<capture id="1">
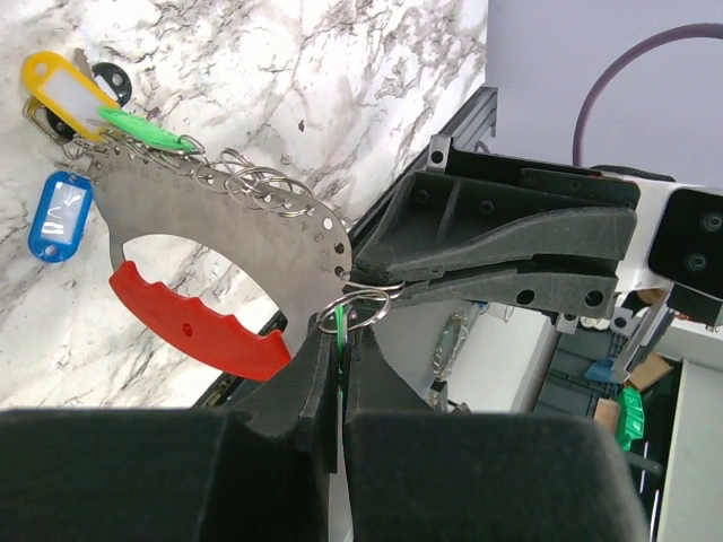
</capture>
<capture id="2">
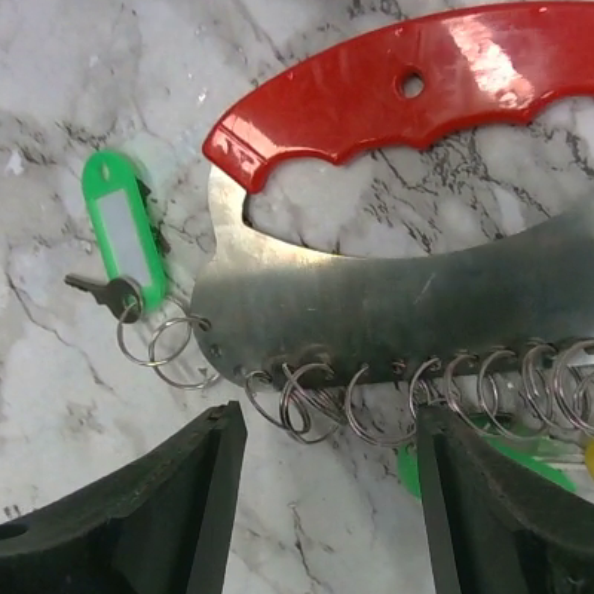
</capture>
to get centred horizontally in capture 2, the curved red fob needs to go left.
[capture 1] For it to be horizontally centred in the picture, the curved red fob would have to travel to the right.
